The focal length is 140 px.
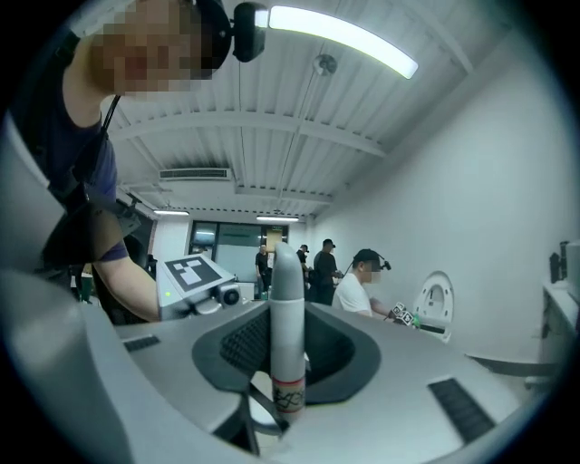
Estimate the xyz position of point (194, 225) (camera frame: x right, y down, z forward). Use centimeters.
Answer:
(-329.4, -18.4, 422.3)

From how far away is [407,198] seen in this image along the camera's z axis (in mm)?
1438

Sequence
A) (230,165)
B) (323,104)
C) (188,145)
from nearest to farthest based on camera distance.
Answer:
1. (323,104)
2. (188,145)
3. (230,165)

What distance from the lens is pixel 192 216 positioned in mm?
4145

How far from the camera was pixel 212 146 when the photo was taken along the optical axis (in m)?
1.852

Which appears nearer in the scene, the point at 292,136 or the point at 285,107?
the point at 285,107

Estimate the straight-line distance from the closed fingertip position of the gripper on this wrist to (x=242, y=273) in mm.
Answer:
4719

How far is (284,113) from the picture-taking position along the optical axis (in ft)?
4.698

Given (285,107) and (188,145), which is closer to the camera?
(285,107)

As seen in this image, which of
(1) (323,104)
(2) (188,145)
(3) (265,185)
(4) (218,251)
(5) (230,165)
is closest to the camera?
(1) (323,104)

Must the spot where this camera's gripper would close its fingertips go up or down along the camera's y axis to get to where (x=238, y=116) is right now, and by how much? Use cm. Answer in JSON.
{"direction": "up", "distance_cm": 145.2}

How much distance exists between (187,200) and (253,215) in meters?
2.174

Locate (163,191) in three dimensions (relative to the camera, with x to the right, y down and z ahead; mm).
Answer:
(-2947, -915, 2489)

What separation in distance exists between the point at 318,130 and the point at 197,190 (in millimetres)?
3126

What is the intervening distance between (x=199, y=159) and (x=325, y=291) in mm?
3277

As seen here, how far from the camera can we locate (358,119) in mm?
1417

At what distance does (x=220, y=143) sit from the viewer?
5.978 feet

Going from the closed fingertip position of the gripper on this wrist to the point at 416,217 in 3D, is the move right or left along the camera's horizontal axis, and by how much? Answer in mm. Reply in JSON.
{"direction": "right", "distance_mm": 1565}

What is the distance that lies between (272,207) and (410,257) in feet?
12.120

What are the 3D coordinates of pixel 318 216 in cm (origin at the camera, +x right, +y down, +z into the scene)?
(95.3, -46.1, 431.6)

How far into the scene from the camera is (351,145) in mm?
1667

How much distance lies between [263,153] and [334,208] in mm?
2156

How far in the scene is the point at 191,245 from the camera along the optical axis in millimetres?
4110

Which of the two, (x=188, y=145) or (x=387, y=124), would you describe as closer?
(x=387, y=124)

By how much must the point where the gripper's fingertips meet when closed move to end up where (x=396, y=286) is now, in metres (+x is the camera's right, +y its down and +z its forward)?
(1.477, 0.718, 1.402)

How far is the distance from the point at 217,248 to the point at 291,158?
12.208 feet

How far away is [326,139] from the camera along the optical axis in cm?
160.6
